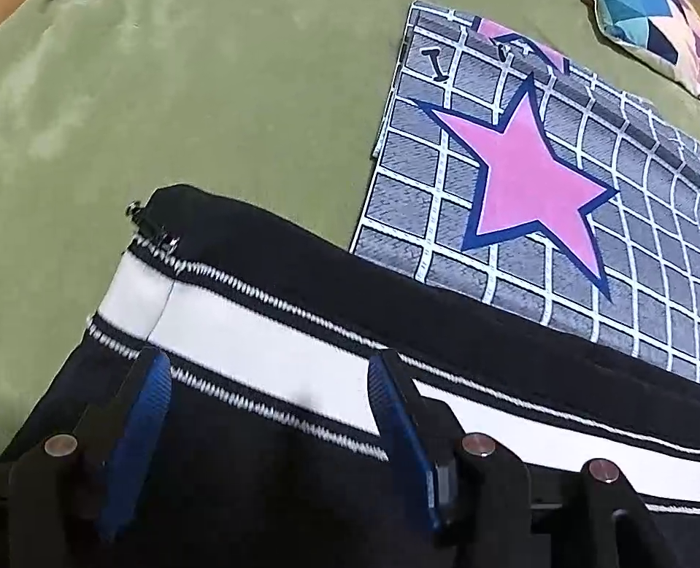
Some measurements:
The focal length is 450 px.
Between the green blanket at (101, 117) and the point at (517, 153), which is further from where the shot was taken?
[1] the point at (517, 153) [2] the green blanket at (101, 117)
1
Taking 15 cm as the threshold, is the point at (27, 9) beyond it from the camera?
[1] No [2] Yes
2
camera to the point at (620, 245) longer than camera to the point at (285, 467)?
[1] Yes [2] No
1
Please give distance of the green blanket at (101, 117) from the point at (82, 326).
[1] 3 cm [2] 15 cm [3] 5 cm [4] 9 cm
2
What is the distance between the point at (271, 334) and the point at (517, 153), measured point to point?
[1] 9 cm [2] 15 cm [3] 25 cm
3
How far into the scene is the point at (218, 53), counting from the camera?
[1] 12 cm [2] 8 cm [3] 30 cm [4] 19 cm
3
how far away is the point at (271, 334) from the camera in this shot
[1] 17 cm [2] 28 cm
1
